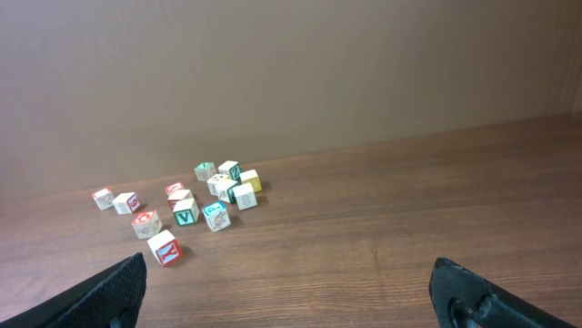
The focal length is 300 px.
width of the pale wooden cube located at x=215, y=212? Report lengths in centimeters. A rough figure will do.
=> ~3 centimeters.
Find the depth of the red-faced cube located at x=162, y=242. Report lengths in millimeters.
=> ~384 millimeters.
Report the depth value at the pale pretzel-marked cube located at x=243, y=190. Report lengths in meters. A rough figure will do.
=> ~0.48 meters.
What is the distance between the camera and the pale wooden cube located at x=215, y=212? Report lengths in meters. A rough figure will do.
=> ~0.43 meters.
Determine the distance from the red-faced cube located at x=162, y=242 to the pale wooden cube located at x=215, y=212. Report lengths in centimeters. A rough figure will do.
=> ~8 centimeters.
